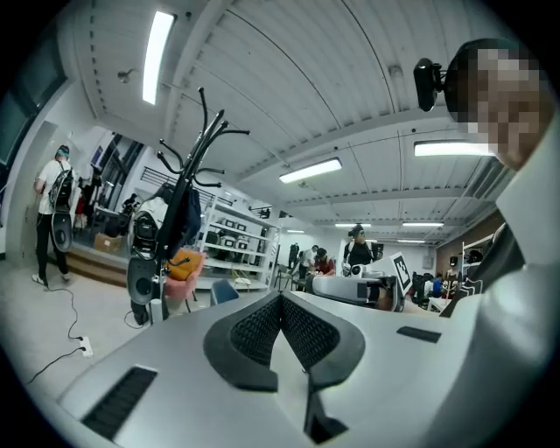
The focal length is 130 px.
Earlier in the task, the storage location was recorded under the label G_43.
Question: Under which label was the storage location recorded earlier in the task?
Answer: Label G_43

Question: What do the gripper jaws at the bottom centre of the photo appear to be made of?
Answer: The gripper jaws appear to be made of black, textured plastic or rubber.

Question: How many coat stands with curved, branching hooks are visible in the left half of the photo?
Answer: There is one such coat stand.

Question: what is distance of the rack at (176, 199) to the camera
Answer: About 0.39 meters

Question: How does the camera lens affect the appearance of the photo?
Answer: The wide-angle lens produces a strongly curved, fisheye view with dark corners.

